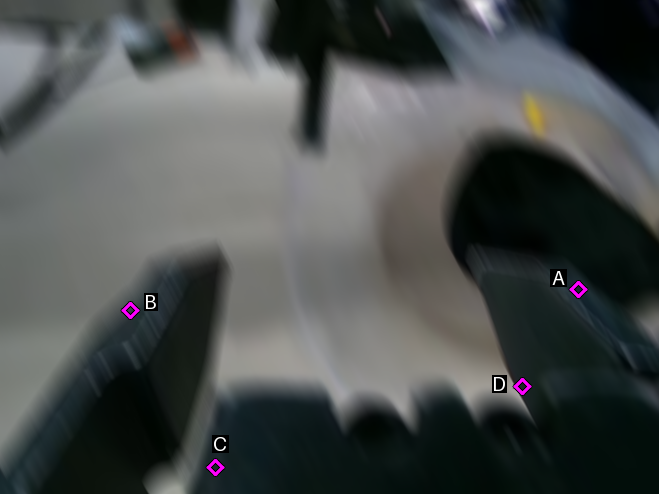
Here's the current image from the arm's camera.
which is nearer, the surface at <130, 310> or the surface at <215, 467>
The surface at <215, 467>
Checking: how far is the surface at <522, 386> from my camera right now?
83 mm
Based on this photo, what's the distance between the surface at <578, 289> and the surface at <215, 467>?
65 mm
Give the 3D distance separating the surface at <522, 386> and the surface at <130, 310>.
77 mm
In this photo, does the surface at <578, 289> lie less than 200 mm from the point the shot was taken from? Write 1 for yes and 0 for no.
1
